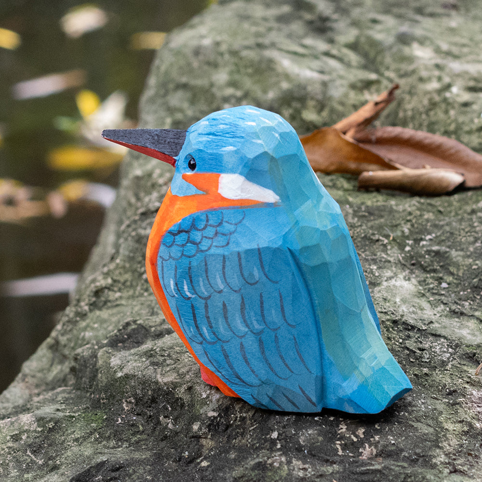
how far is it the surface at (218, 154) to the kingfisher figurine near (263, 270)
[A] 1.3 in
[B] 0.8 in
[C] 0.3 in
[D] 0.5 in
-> A
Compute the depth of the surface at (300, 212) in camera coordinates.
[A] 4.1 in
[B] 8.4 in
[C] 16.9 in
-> B
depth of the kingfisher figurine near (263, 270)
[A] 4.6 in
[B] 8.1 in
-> B
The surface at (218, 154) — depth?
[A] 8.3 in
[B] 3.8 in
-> A
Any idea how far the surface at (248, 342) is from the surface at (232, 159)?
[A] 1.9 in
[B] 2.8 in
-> A
